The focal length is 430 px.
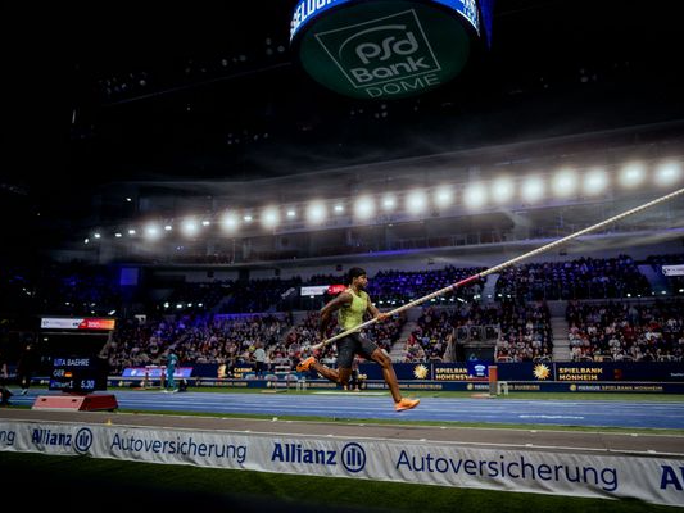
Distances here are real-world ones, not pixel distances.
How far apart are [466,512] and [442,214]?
28.9 metres

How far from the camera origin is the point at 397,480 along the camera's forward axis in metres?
5.52

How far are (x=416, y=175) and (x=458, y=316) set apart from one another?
1139 cm

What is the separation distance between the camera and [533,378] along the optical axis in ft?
65.7

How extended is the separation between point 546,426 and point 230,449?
20.9 ft

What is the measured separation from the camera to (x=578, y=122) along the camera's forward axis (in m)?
24.2

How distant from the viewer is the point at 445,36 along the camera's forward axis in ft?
27.7

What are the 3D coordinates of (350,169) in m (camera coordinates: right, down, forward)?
(0.69, -6.39, 31.95)

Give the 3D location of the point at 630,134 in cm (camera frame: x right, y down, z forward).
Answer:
(1726, -732, 2545)

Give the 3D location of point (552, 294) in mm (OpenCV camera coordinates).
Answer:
(13756, 2468, 27950)

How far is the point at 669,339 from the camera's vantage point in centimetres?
2109

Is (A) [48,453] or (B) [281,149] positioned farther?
(B) [281,149]

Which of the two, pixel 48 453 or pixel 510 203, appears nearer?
pixel 48 453

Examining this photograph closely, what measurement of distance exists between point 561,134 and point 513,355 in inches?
533

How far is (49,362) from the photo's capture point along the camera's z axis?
3100 cm

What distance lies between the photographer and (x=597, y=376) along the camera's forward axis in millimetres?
19209

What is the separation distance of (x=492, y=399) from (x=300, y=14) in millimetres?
14774

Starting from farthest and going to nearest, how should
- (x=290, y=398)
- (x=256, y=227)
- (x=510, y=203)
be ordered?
(x=256, y=227)
(x=510, y=203)
(x=290, y=398)

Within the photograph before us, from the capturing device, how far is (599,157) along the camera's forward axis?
27.2 metres

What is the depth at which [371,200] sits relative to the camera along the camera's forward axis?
31.0 metres

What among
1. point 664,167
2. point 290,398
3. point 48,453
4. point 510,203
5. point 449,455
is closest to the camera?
point 449,455

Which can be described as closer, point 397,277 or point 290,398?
point 290,398

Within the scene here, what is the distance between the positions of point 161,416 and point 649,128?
29.1 meters
